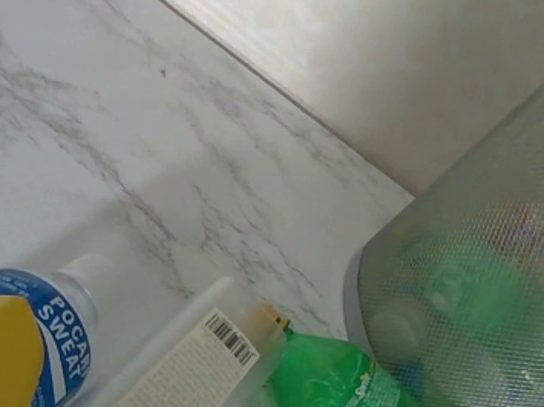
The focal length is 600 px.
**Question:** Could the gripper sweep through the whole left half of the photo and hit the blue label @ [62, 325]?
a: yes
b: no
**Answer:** a

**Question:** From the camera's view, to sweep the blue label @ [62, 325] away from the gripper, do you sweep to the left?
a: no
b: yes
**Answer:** b

